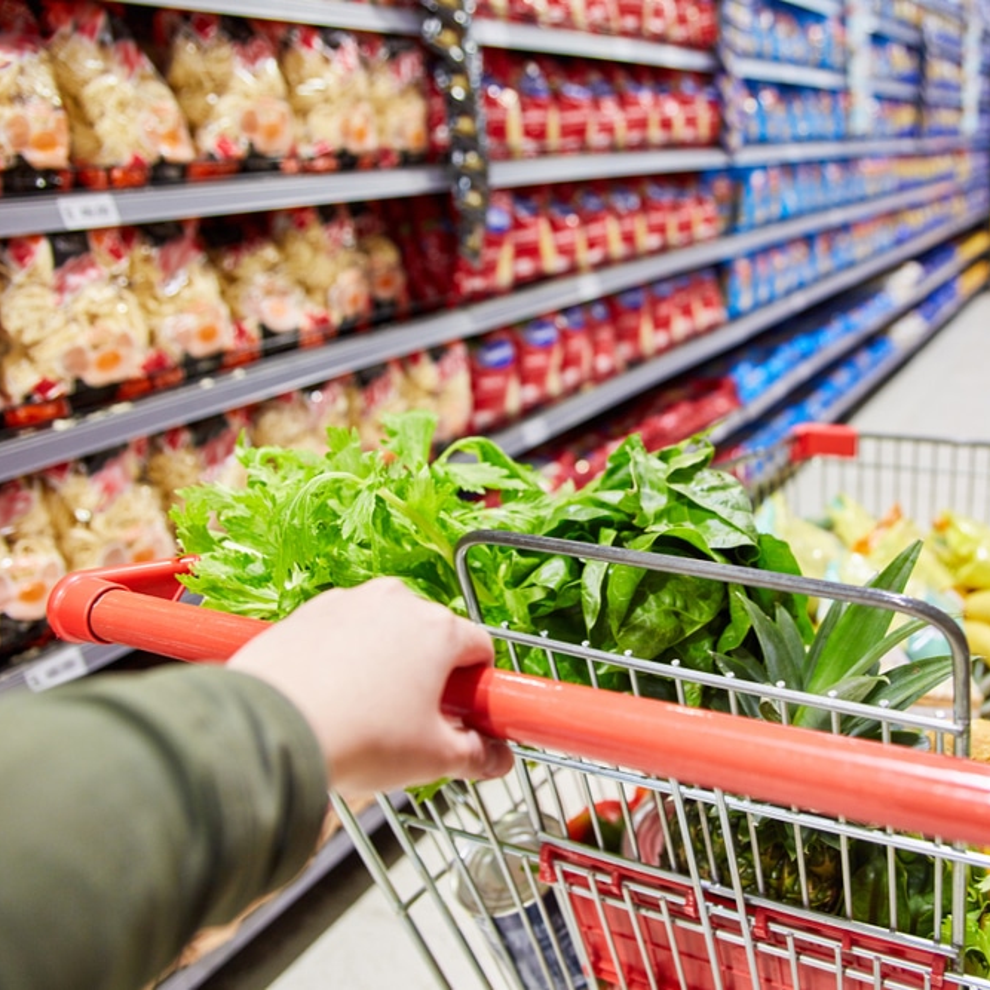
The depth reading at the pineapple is 0.82 metres.
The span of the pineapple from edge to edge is 0.14 metres.
